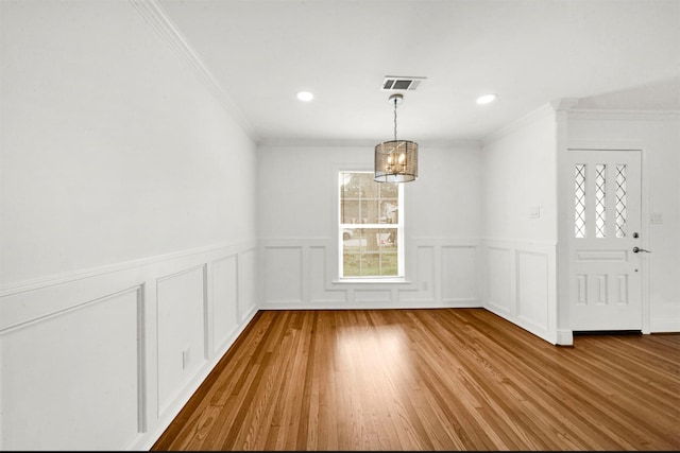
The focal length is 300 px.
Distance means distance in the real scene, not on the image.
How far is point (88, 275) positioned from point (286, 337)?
7.41ft

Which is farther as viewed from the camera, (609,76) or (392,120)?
(392,120)

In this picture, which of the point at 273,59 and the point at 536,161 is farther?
the point at 536,161

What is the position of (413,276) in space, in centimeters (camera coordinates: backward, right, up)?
(-437, 108, -73)

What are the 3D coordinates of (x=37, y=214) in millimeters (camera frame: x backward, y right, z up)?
(-1022, -1030, 40)

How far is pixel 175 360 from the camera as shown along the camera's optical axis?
6.32 feet

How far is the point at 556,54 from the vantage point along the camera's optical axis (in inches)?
84.3

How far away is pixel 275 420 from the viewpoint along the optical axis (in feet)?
5.94

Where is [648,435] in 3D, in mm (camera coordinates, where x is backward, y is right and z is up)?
(-1687, 1736, -1177)

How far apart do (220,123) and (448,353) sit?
2996mm

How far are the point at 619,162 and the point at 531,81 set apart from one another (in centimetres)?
175

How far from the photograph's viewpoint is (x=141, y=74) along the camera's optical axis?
62.7 inches

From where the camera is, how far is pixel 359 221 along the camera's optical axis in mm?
4453

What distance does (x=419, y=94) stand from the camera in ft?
9.14

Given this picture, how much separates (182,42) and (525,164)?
3.59 meters

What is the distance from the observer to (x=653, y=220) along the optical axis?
10.9 ft

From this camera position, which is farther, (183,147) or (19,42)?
(183,147)

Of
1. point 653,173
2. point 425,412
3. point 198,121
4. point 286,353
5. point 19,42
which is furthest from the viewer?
point 653,173

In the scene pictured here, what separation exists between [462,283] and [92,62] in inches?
177

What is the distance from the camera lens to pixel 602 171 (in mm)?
3338

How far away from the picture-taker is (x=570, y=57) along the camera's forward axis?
2188 mm

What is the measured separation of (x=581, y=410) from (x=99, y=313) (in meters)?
2.77

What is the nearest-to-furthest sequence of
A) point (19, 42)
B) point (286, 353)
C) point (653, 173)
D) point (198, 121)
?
point (19, 42) → point (198, 121) → point (286, 353) → point (653, 173)
